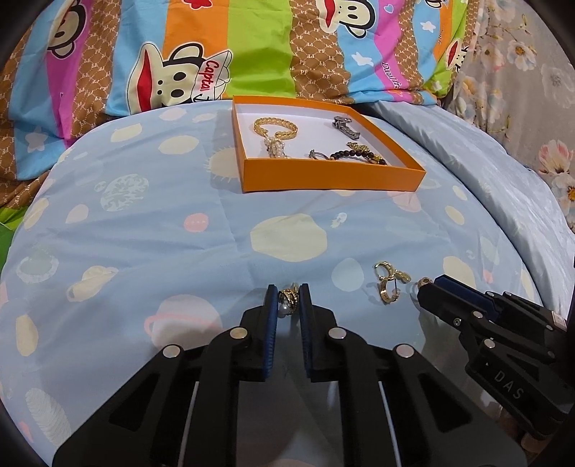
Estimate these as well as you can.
Query: How do the light blue bedsheet at 180,223 and the striped cartoon-print quilt at 252,54 compare, which is closer to the camera?
Result: light blue bedsheet
Query: How do the spot at pixel 329,409 and the orange tray at 331,176 compare, which is closer to the camera?
Result: spot at pixel 329,409
Query: How do the spot at pixel 380,248 and the spot at pixel 159,261 compare, which is closer to the camera?
Result: spot at pixel 159,261
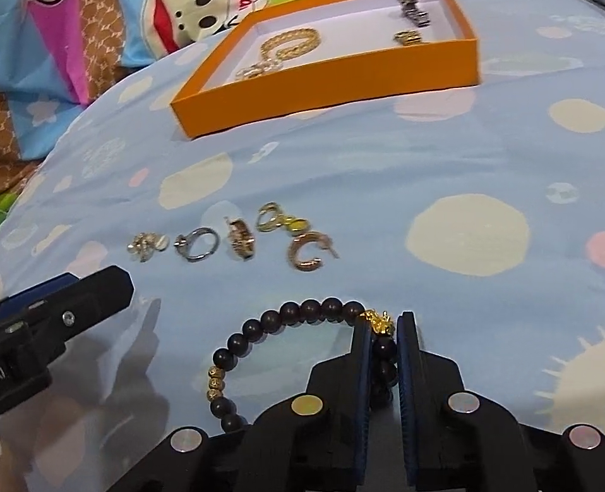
Query: How do the spot at pixel 239,384 and the spot at pixel 395,143 compare, which is closer to the camera?
Result: spot at pixel 239,384
Query: How do the spot at pixel 573,389 and the spot at pixel 387,2 compare, which is closer to the camera?
Result: spot at pixel 573,389
Query: How do the spot at pixel 69,217 and the spot at pixel 390,196 compare, which is closer to the camera?
Result: spot at pixel 390,196
